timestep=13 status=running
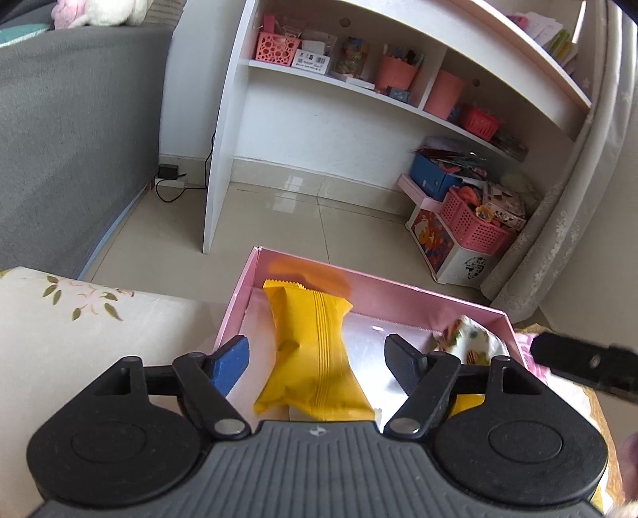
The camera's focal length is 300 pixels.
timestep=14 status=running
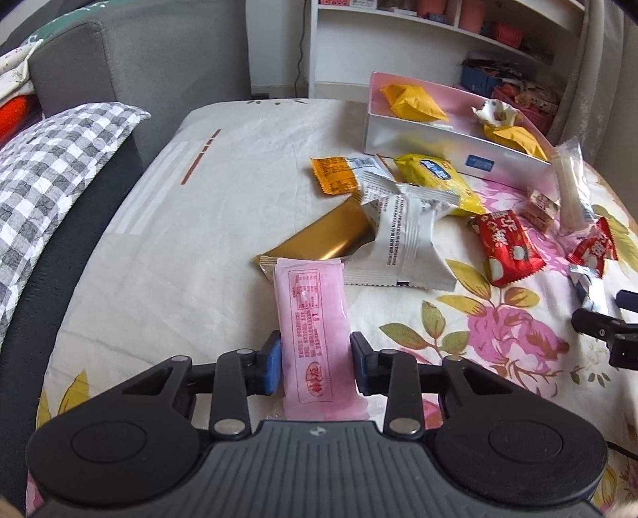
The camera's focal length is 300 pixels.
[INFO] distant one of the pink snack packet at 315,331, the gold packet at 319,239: gold packet
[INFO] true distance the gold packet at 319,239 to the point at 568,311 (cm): 21.5
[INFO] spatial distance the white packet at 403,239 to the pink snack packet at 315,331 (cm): 7.5
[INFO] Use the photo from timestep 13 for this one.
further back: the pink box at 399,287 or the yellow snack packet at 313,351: pink box
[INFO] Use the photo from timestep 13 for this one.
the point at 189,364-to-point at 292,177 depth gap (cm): 93.9
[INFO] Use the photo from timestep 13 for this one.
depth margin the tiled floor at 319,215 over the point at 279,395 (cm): 84.7
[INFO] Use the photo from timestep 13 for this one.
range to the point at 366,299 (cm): 25.1
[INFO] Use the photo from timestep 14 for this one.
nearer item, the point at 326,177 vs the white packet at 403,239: white packet at 403,239
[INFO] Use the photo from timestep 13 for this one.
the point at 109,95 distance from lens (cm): 39.5
